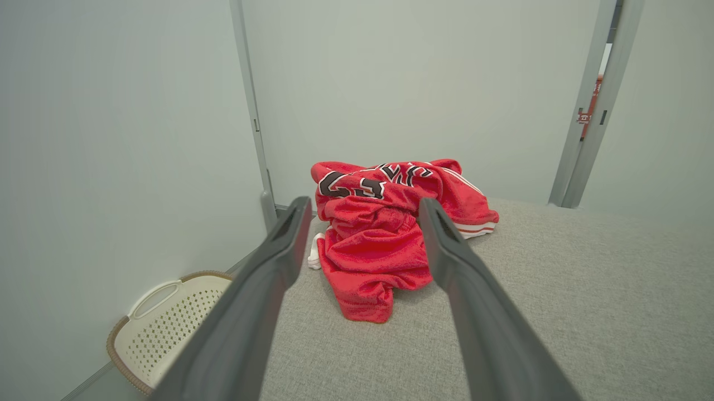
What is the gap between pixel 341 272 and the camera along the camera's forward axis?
29.4 cm

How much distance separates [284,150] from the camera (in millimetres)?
1009

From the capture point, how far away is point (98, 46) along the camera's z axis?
433 mm

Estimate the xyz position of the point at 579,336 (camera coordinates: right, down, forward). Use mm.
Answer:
(207, 135, 244)

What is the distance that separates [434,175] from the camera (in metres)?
0.336

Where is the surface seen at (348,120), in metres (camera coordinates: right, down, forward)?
(-0.026, -0.231, 0.870)

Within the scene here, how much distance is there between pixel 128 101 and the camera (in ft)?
1.606

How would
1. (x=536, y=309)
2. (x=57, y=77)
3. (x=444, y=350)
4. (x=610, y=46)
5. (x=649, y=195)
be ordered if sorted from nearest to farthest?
(x=444, y=350) → (x=536, y=309) → (x=57, y=77) → (x=610, y=46) → (x=649, y=195)

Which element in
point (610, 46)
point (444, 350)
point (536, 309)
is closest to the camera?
point (444, 350)

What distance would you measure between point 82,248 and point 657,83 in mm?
1219

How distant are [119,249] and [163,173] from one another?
0.172m

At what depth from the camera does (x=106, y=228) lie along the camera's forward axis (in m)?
0.495

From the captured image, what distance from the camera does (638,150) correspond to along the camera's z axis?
0.632 meters

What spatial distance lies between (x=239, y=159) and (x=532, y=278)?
2.325ft

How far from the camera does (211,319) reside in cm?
6.1

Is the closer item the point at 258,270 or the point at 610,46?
the point at 258,270

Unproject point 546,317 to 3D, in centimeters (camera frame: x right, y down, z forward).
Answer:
(18.7, 12.5, 26.3)

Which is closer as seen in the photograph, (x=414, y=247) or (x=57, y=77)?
(x=414, y=247)

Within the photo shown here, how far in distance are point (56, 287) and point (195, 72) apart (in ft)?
1.589

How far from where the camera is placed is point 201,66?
602 millimetres

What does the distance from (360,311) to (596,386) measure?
204mm

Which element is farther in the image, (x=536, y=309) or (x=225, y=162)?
(x=225, y=162)

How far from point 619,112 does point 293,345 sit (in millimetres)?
842
